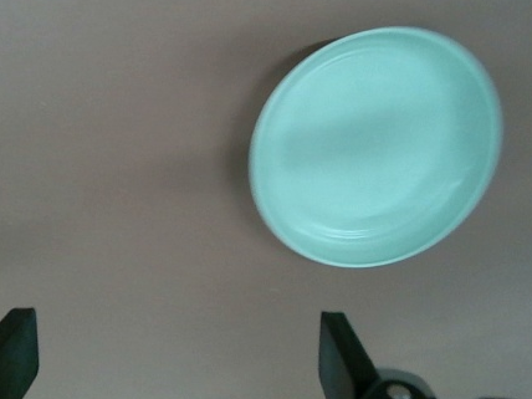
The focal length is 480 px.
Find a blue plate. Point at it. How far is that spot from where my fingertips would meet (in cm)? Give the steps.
Where the fingertips would meet: pixel (182, 322), depth ≈ 16.4 cm
Blue plate: pixel (376, 146), depth ≈ 39.4 cm
Ahead = object depth - fingertip depth = 39.4 - 16.4 = 23.0 cm
Right of the fingertips ≈ 14.3 cm
Down from the fingertips ≈ -6.1 cm
Straight-line distance = sqrt(ahead^2 + right^2 + down^2) = sqrt(23.0^2 + 14.3^2 + (-6.1)^2) = 27.8 cm
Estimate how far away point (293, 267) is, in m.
0.433
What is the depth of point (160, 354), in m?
0.454
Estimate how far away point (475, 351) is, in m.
0.481
